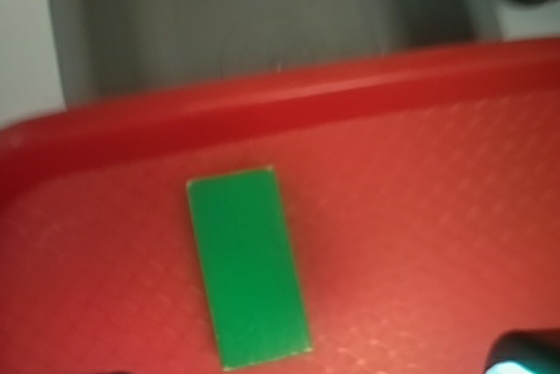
real length of the green block:
0.06 m
estimated width of the green block:
0.03 m
